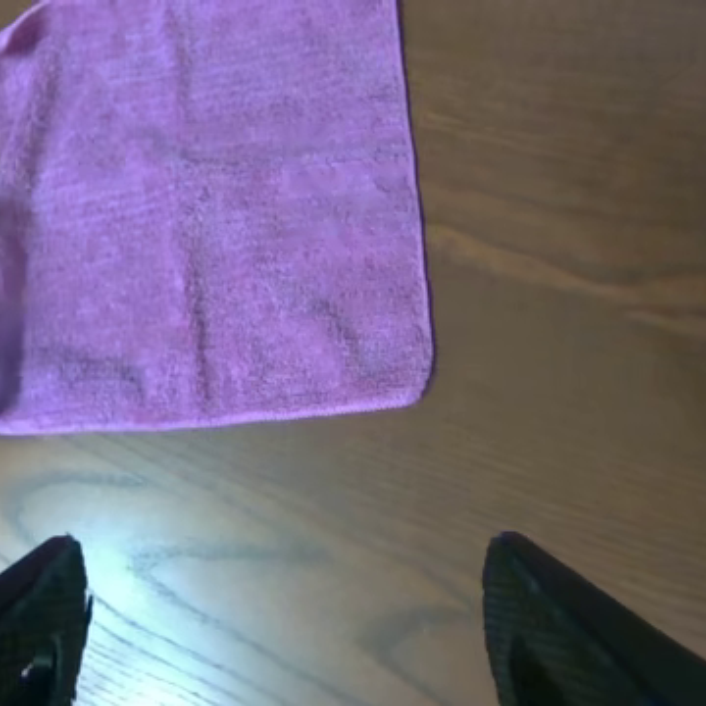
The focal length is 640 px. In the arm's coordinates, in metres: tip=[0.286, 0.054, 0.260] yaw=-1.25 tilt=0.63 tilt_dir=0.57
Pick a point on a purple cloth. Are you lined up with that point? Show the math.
Purple cloth: pixel (201, 295)
Going straight down, the gripper lands at: (365, 498)
Error right in the picture ≈ -0.098 m
Error up in the picture ≈ 0.120 m
Picture right, in the arm's axes = (cos(yaw), sin(yaw)) = (cos(-1.25), sin(-1.25)) = (0.315, -0.949)
Picture up, in the arm's axes = (-sin(yaw), cos(yaw)) = (0.949, 0.315)
Move = error right * picture right + error up * picture up = -0.098 * (0.315, -0.949) + 0.120 * (0.949, 0.315) = (0.083, 0.131) m
New position = tip + move = (0.286, 0.054) + (0.083, 0.131) = (0.369, 0.185) m
Distance to move = sqrt(0.083^2 + 0.131^2) = 0.155 m
Lined up (within 0.02 m)? 0.155 >= 0.02, so no
